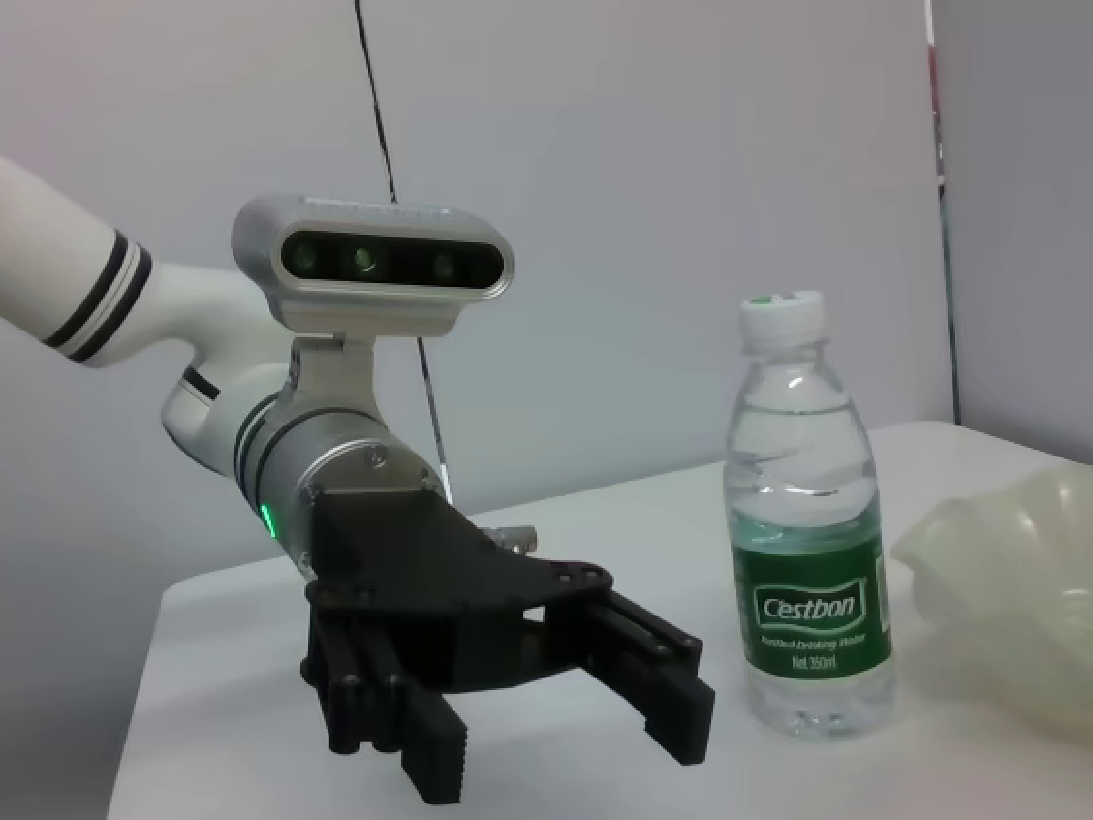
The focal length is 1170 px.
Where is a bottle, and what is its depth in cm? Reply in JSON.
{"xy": [797, 475], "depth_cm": 45.5}
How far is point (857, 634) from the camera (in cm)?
46.6
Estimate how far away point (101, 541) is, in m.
0.852
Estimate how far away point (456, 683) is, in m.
0.323
